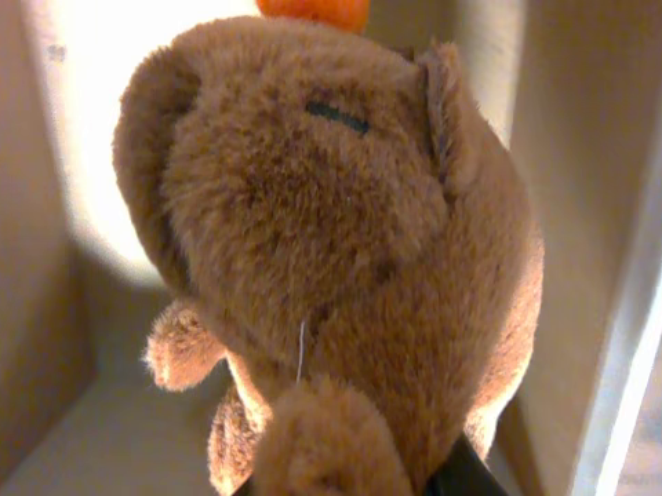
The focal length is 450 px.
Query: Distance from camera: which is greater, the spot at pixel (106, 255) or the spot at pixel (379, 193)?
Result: the spot at pixel (106, 255)
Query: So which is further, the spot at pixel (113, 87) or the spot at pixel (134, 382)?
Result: the spot at pixel (134, 382)
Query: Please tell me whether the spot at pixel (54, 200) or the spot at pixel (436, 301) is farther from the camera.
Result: the spot at pixel (54, 200)
